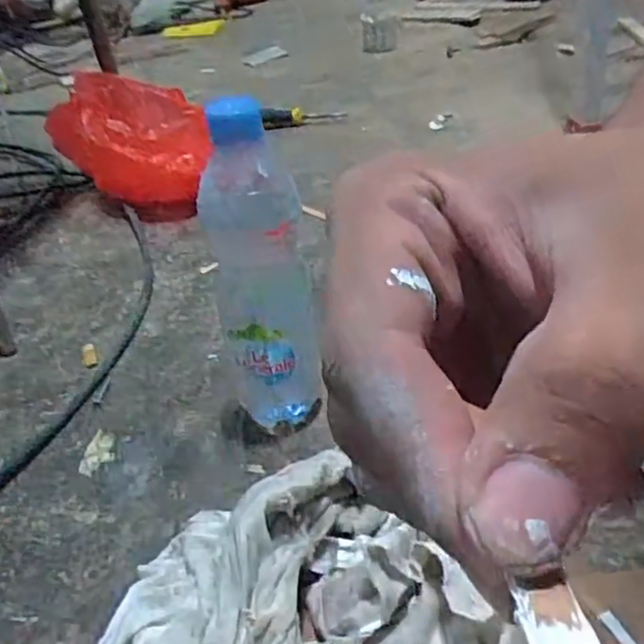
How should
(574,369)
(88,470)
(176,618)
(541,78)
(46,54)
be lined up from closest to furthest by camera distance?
1. (574,369)
2. (176,618)
3. (88,470)
4. (541,78)
5. (46,54)

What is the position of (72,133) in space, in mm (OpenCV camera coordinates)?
(-303, -229, 799)

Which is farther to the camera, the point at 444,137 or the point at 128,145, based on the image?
the point at 444,137

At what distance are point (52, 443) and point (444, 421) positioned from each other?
1.555 feet

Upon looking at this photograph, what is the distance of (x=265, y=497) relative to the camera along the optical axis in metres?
0.345

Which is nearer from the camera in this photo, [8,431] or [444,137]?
[8,431]

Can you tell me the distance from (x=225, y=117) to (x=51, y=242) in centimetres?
50.2

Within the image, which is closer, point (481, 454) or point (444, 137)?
point (481, 454)

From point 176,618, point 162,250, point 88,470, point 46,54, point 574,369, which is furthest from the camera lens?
point 46,54

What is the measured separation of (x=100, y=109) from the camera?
78.5 cm

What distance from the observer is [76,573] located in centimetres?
41.4

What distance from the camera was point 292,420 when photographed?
501mm

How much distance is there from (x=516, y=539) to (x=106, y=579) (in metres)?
0.378

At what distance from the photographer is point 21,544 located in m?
0.435

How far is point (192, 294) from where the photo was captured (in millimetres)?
663

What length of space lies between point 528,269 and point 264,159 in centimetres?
29.1

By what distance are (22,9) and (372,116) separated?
1.207 m

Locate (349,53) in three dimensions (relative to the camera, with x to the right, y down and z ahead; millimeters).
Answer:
(54, -528, 1292)

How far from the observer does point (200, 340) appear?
1.956ft

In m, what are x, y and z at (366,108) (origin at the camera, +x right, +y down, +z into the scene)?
(0.071, -0.340, 1.047)

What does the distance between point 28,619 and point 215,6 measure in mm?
1731

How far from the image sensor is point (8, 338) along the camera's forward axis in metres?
0.625

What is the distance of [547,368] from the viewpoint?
0.305ft
